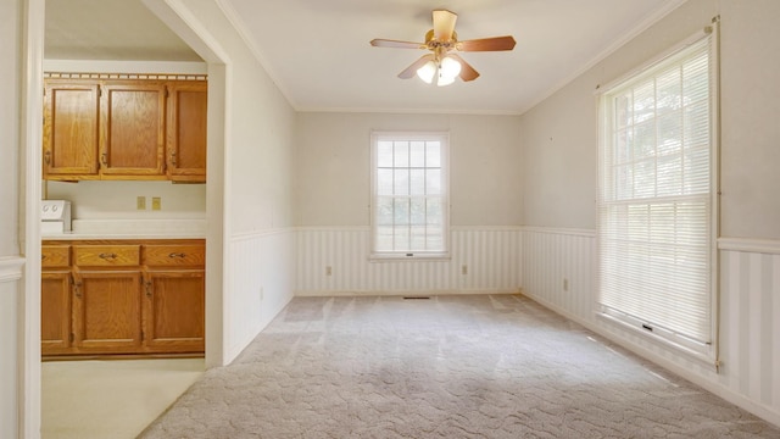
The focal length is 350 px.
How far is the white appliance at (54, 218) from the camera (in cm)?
305.1
